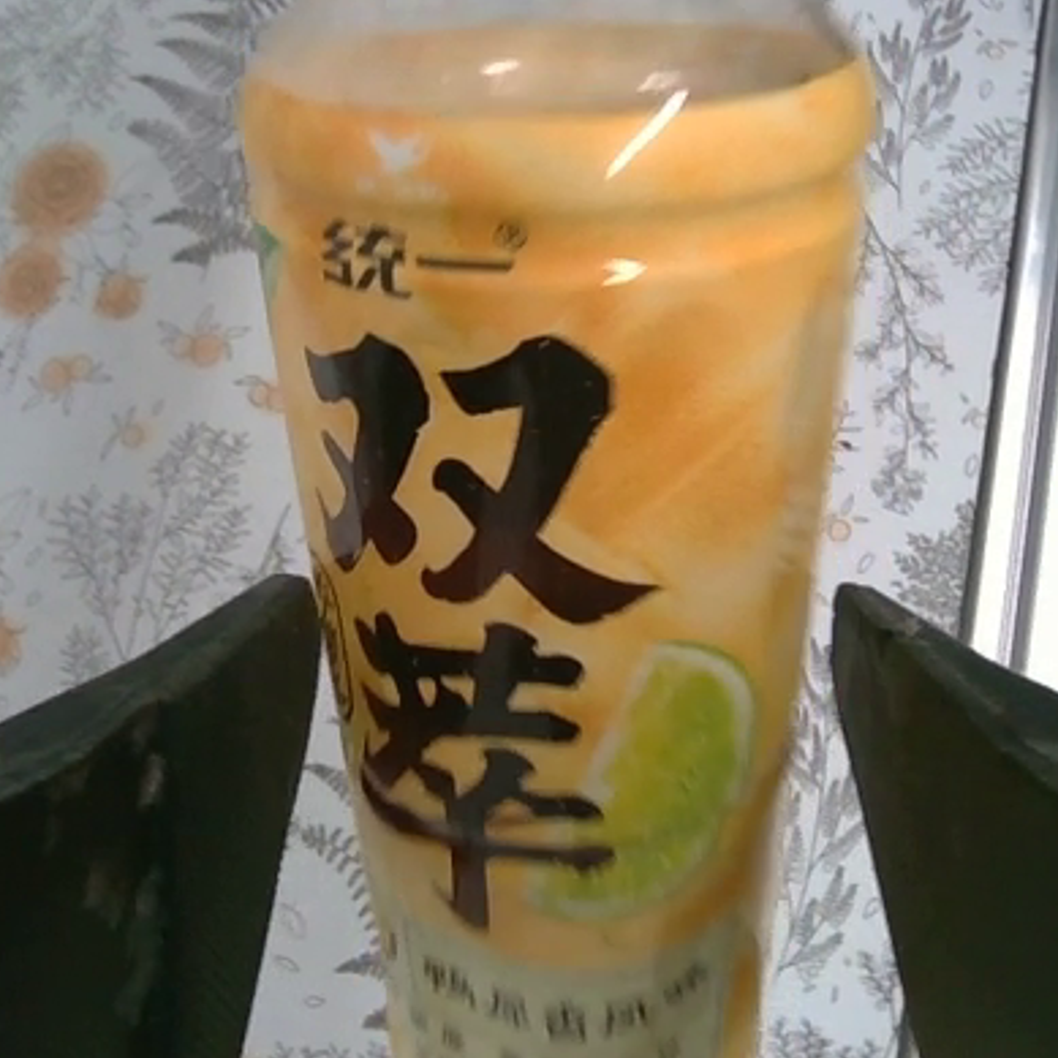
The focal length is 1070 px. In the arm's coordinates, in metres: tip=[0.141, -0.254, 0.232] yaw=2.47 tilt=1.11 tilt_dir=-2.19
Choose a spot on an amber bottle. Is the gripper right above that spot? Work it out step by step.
Amber bottle: at (561, 357)
Going straight down, the gripper lands at: (569, 601)
Error right in the picture: about 0.006 m
Error up in the picture: about 0.013 m
Picture right, in the arm's axes = (cos(yaw), sin(yaw)) = (cos(2.47), sin(2.47)) = (-0.783, 0.622)
Picture up, in the arm's axes = (-sin(yaw), cos(yaw)) = (-0.622, -0.783)
Move = error right * picture right + error up * picture up = 0.006 * (-0.783, 0.622) + 0.013 * (-0.622, -0.783) = (-0.013, -0.006) m
Goal = tip + move = (0.141, -0.254) + (-0.013, -0.006) = (0.128, -0.260) m
Distance to move = sqrt((-0.013)^2 + (-0.006)^2) = 0.014 m
Lined up (within 0.02 m)? 0.014 < 0.02, so yes
